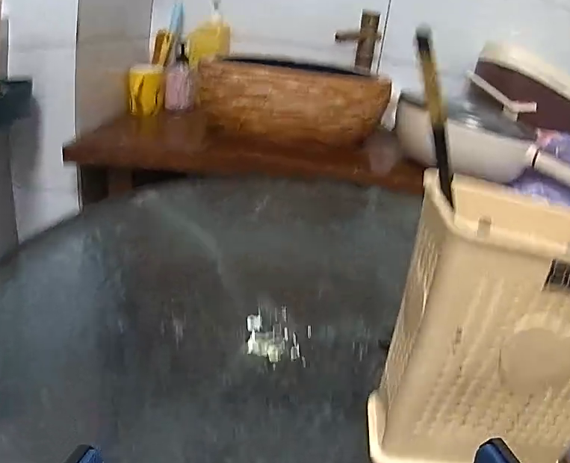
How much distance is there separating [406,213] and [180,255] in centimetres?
32.9

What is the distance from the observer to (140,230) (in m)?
0.481

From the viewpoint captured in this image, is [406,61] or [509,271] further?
[406,61]

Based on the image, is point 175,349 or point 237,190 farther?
point 237,190

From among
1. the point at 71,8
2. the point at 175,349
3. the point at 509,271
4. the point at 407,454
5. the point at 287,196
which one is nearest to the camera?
the point at 509,271

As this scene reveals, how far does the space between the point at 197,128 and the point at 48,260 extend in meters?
0.555

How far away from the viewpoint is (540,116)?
0.890 meters

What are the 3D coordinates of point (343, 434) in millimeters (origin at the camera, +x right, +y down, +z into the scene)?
(36, 124, 260)

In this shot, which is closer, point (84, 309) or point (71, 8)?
point (84, 309)

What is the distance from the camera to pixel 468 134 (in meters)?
0.734

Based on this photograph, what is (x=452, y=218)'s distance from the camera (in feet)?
0.576

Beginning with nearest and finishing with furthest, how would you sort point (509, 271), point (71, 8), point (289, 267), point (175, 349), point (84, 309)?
point (509, 271) < point (175, 349) < point (84, 309) < point (289, 267) < point (71, 8)

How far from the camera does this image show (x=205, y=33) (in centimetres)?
103.6

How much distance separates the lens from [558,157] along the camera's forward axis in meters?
0.743

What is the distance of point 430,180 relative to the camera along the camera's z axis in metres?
0.221

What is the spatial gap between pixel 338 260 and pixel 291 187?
21.1 centimetres

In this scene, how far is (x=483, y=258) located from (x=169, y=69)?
0.987 m

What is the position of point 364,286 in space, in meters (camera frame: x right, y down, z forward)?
(0.076, 0.051, 0.427)

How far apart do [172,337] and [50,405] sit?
4.18 inches

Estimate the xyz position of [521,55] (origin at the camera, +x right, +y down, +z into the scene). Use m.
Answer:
(0.523, -0.421, 0.888)

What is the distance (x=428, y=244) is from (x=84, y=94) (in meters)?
0.812

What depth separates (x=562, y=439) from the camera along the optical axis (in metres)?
0.217

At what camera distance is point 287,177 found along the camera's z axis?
69.1 centimetres
